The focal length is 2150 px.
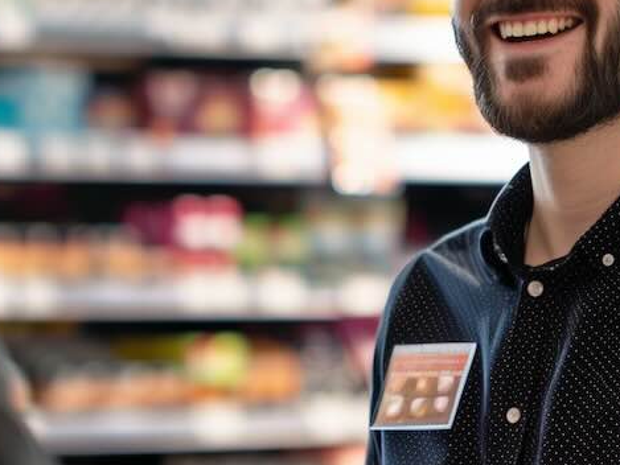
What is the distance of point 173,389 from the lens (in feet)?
17.2

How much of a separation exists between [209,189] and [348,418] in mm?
709

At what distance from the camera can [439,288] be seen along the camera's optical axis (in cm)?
248

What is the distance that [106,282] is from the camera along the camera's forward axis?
17.1ft

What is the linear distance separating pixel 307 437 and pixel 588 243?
3.16 meters

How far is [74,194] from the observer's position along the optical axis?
545 centimetres

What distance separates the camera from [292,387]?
5.38m

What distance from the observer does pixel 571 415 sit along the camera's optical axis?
7.06 ft

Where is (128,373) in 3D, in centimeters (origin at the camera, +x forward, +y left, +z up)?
(520, 43, -34)

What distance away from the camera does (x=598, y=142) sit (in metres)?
2.28

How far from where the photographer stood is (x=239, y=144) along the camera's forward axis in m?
5.29

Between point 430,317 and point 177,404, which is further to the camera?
point 177,404

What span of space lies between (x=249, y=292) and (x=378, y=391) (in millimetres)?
2890

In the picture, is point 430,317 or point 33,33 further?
point 33,33

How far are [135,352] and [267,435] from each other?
0.40 meters

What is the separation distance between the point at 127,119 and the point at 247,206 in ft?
1.43

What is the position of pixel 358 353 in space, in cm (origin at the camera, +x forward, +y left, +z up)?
(551, -13, -31)

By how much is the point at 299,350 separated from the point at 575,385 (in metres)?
3.38

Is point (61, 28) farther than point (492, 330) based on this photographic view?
Yes

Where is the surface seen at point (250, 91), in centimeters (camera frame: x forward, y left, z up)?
(542, 15, 35)

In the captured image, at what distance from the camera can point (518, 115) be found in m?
2.27
